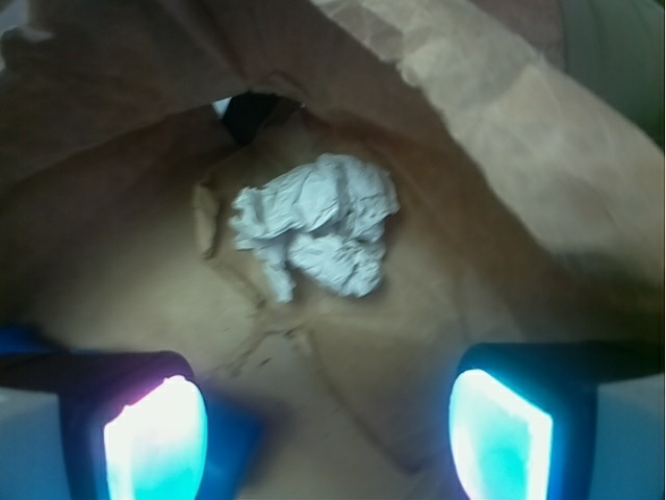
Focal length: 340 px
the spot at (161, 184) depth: 14.8 centimetres
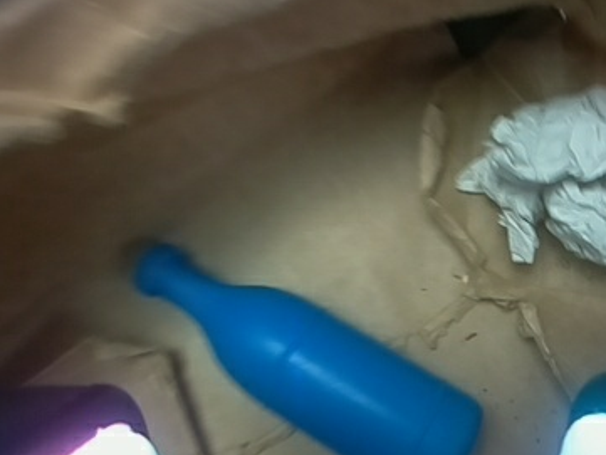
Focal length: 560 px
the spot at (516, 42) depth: 17.8 centimetres
